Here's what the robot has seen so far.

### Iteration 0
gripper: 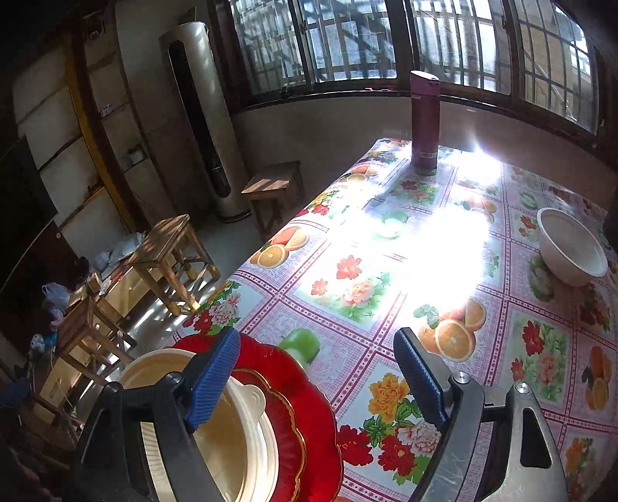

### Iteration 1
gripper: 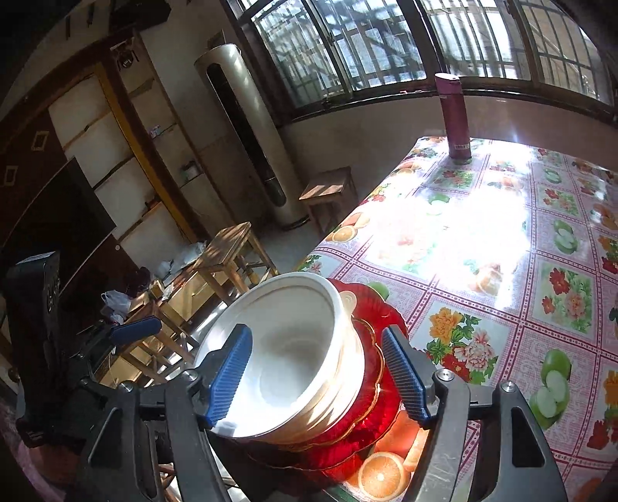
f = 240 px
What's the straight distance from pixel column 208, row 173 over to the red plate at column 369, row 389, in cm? 195.0 cm
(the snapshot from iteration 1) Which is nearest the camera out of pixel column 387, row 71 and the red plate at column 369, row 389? the red plate at column 369, row 389
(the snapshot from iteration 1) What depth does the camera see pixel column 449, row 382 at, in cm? 6.8 cm
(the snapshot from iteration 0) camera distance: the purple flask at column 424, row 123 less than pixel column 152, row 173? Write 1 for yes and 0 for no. 1
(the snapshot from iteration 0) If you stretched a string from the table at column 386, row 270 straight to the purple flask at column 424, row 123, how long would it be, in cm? 35.7 cm
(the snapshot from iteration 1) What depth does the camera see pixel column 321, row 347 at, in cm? 20.2 cm
